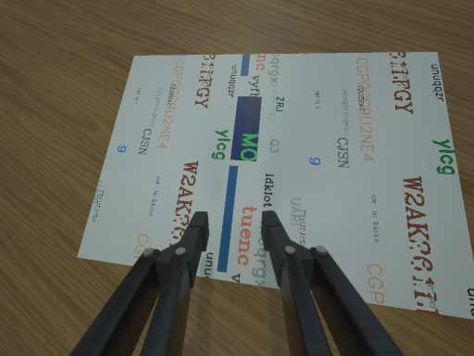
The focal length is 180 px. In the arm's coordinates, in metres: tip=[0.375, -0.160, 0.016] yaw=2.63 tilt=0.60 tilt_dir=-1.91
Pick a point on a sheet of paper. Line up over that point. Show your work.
Sheet of paper: pixel (296, 158)
Going straight down, the gripper lands at: (237, 222)
Offset right in the picture ≈ 0.050 m
Offset up in the picture ≈ 0.051 m
Picture right, in the arm's axes = (cos(yaw), sin(yaw)) = (cos(2.63), sin(2.63)) = (-0.872, 0.490)
Picture up, in the arm's axes = (-sin(yaw), cos(yaw)) = (-0.490, -0.872)
Move = offset right × picture right + offset up × picture up = 0.050 × (-0.872, 0.490) + 0.051 × (-0.490, -0.872) = (-0.069, -0.020) m
New position = tip + move = (0.375, -0.160) + (-0.069, -0.020) = (0.306, -0.180) m
Distance to move = √((-0.069)² + (-0.020)²) = 0.072 m
Lined up to begin with (within 0.02 m)? 0.072 ≥ 0.02, so no
